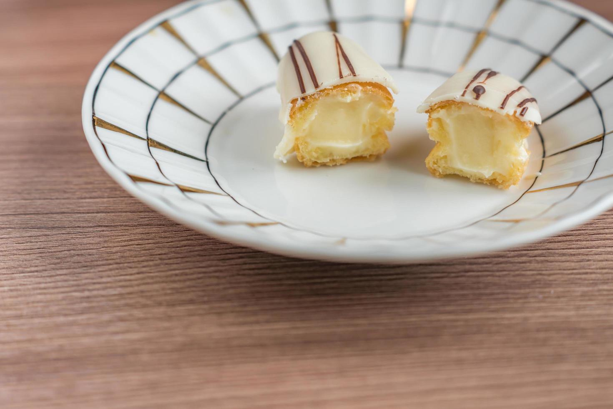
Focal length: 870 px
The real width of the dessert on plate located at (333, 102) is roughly 4.2 cm.
